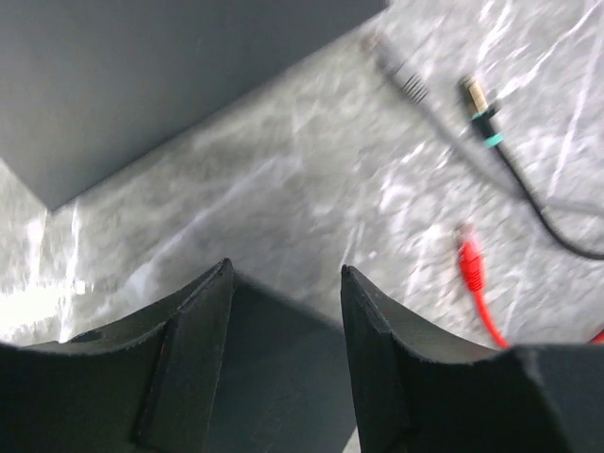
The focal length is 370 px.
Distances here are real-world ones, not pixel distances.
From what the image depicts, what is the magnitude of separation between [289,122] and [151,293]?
3.93 inches

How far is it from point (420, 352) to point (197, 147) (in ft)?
0.423

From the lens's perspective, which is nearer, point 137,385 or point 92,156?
point 137,385

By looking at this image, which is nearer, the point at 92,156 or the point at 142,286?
the point at 92,156

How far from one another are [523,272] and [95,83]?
28.9 centimetres

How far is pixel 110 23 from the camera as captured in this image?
117 millimetres

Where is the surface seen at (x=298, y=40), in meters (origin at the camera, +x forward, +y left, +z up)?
(0.145, 0.001, 0.074)

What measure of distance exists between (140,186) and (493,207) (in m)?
0.216

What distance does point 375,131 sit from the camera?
19.6 cm

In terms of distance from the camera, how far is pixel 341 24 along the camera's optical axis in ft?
0.496

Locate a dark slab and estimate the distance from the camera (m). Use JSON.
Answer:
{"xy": [283, 377], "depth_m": 0.172}

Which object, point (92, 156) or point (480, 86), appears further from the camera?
point (480, 86)

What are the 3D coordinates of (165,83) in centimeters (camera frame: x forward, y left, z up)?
(12.7, 4.7, 5.0)

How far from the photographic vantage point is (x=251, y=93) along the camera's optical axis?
16.5cm

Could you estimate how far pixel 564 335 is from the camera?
0.311 m

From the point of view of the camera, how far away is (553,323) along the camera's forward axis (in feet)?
0.985

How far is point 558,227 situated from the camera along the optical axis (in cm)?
28.1

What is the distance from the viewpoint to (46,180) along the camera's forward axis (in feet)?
0.386
